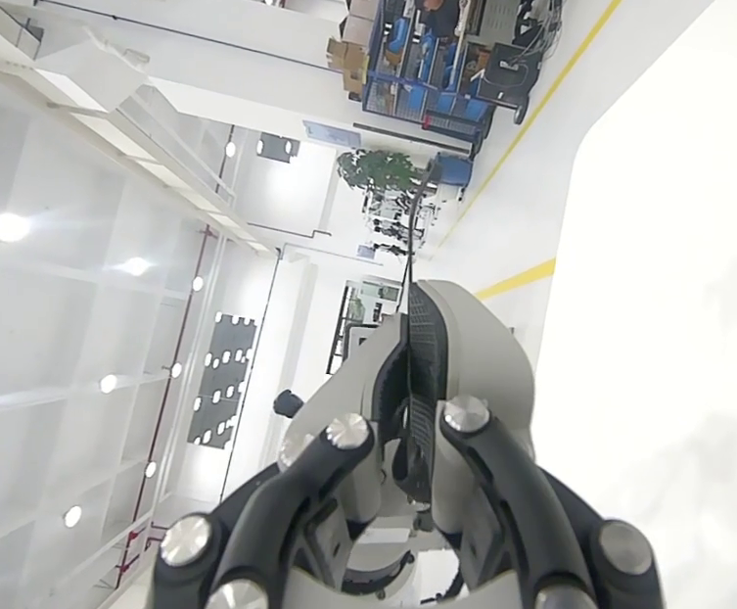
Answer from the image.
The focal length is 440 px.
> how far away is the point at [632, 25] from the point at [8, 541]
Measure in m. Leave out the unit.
7.10
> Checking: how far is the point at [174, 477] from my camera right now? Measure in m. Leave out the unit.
7.37
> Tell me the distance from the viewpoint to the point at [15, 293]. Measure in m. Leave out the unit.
4.80
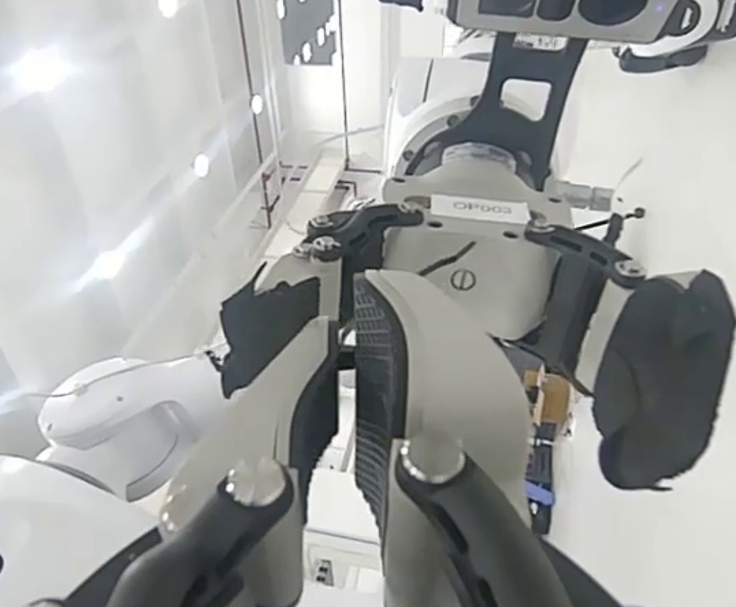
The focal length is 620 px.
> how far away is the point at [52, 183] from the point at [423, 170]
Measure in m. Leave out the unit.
5.52
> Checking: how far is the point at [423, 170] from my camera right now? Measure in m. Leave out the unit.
0.27
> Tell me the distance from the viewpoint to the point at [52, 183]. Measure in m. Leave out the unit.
5.00
